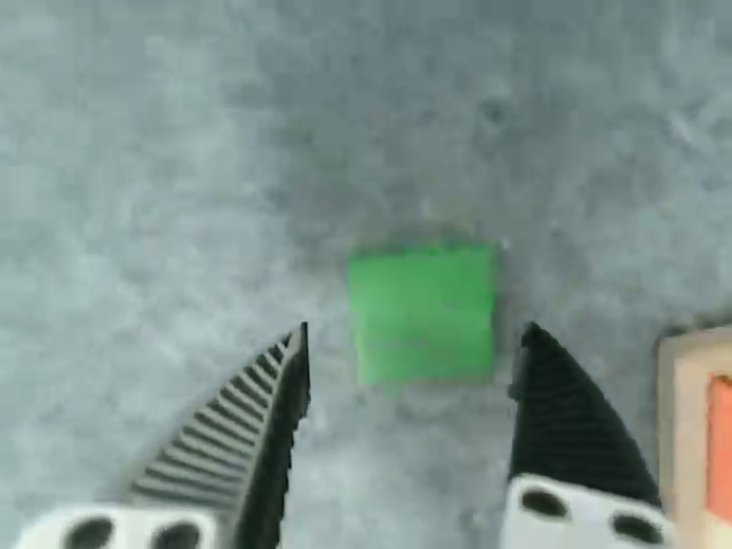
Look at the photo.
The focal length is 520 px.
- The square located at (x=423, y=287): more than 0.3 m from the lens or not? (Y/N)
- N
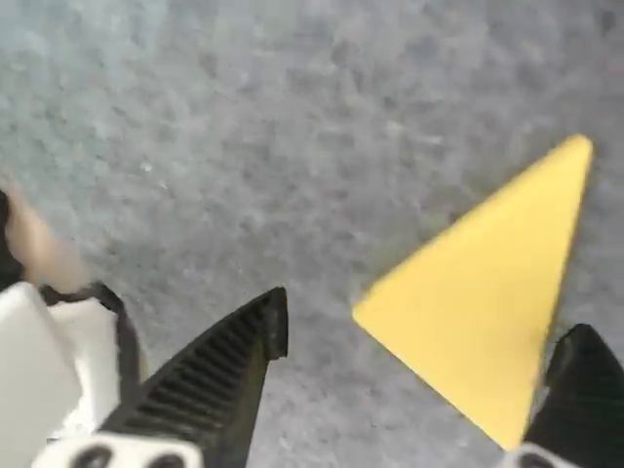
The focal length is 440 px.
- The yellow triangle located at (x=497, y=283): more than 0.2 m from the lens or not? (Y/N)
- N
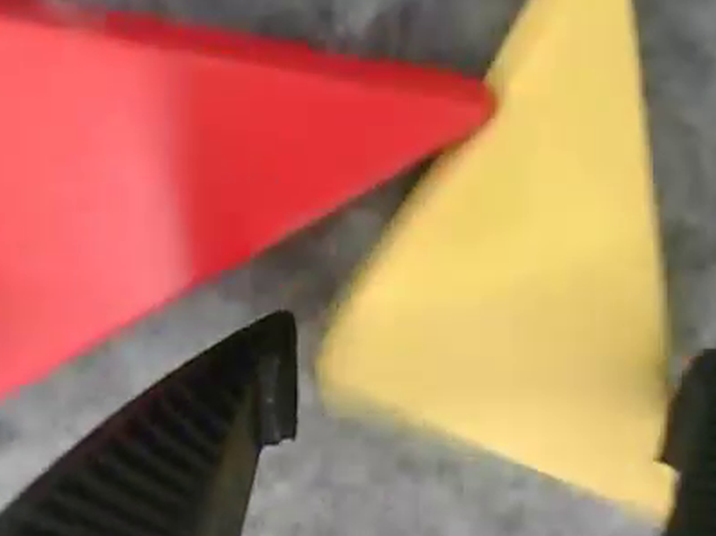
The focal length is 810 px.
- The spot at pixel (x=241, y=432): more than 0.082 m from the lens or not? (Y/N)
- Y
